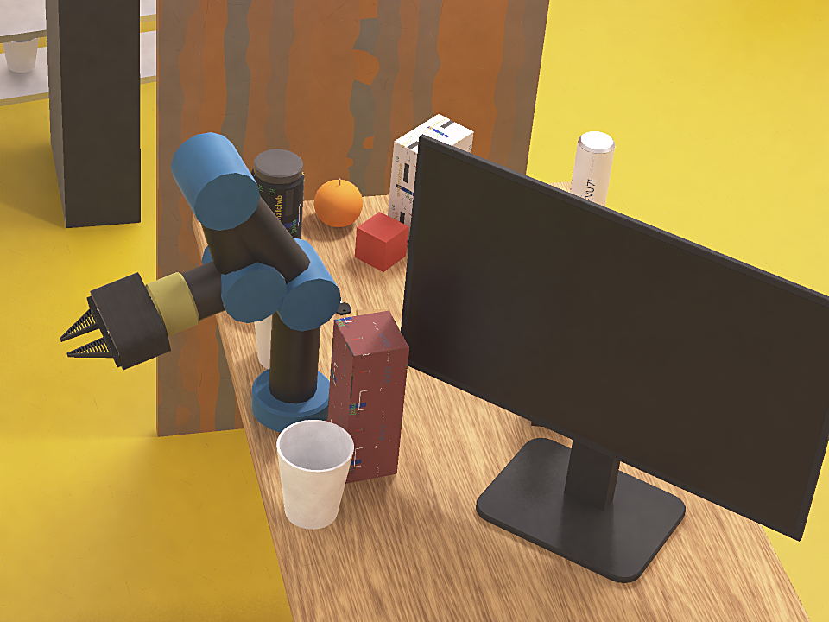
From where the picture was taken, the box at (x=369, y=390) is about 2.4 metres away.
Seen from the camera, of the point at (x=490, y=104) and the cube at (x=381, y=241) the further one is the point at (x=490, y=104).
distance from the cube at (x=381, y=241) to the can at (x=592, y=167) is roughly 0.3 metres
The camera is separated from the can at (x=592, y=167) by 2.9 metres.
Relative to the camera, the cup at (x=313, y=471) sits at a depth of 2.4 metres.
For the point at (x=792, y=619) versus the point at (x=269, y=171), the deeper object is the point at (x=269, y=171).
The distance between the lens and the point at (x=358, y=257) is 2.9 metres.
